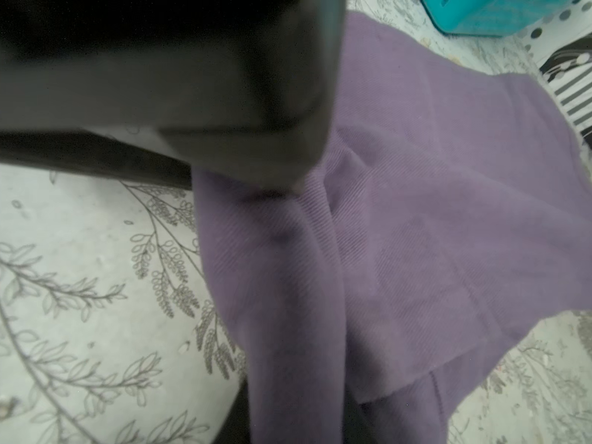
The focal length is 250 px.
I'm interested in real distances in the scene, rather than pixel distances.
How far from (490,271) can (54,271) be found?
222 millimetres

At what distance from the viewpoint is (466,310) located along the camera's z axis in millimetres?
142

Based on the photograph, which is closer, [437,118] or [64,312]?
[64,312]

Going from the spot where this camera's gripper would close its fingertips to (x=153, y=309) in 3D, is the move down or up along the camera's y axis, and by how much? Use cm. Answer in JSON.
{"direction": "up", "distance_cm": 1.9}

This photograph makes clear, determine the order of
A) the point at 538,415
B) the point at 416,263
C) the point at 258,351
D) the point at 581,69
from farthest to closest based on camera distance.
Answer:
the point at 581,69 → the point at 538,415 → the point at 416,263 → the point at 258,351

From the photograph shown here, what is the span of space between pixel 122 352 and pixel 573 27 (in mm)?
631

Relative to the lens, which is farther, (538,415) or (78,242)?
(538,415)

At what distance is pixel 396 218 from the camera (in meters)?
0.134

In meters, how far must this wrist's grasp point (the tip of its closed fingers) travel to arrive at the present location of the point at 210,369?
0.034

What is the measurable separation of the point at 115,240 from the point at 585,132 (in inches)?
24.69

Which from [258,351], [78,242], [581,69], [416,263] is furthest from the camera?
[581,69]

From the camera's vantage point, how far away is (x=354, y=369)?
0.108m

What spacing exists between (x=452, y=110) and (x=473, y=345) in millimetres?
171

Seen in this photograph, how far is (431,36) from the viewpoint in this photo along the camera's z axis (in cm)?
26.3

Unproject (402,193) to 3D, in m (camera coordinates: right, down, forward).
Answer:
(0.058, -0.014, 0.136)

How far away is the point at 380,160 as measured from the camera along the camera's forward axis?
13.3 centimetres

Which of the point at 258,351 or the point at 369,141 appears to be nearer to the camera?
the point at 258,351

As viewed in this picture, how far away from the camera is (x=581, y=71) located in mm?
379

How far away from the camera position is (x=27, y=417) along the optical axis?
2.96 inches

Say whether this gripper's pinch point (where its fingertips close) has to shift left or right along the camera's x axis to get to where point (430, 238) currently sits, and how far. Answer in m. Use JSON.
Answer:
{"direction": "right", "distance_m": 0.076}

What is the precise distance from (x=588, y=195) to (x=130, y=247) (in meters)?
0.439

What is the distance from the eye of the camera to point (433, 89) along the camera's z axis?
0.674ft

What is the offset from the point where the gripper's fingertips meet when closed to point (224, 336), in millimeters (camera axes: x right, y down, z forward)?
(-30, -6, 8)

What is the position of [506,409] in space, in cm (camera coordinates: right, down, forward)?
(13.6, 11.3, 16.1)

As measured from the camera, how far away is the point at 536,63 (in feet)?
1.334

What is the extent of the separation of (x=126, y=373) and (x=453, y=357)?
150 mm

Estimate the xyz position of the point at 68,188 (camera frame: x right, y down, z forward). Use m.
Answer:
(-0.087, -0.012, 0.095)
